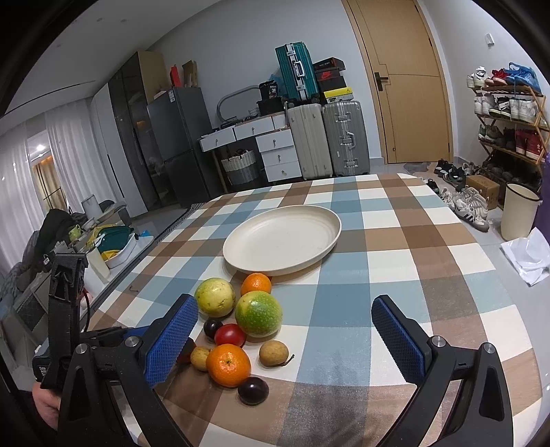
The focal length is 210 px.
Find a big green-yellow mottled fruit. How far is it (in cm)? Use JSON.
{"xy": [258, 314], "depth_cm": 18.3}
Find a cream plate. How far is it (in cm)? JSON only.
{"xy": [279, 241], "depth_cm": 36.1}
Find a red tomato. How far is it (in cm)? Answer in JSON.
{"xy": [232, 334], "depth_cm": 19.0}
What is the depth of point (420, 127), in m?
1.728
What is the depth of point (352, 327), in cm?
19.4
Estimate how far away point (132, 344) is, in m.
0.060
